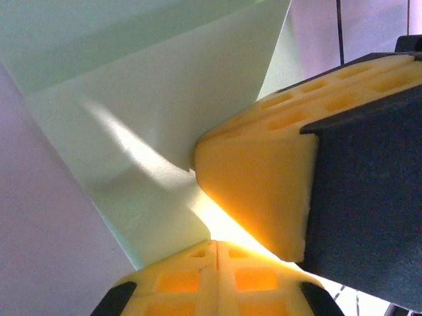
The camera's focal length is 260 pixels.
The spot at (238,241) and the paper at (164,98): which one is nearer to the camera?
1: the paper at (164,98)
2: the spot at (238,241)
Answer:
1
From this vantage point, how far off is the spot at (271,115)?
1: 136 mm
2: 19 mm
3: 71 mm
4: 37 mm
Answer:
3
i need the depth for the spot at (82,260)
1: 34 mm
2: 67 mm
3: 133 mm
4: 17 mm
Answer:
2
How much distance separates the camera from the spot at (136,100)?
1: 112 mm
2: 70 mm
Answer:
2
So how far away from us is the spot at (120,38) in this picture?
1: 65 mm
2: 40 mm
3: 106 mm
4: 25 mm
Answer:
1
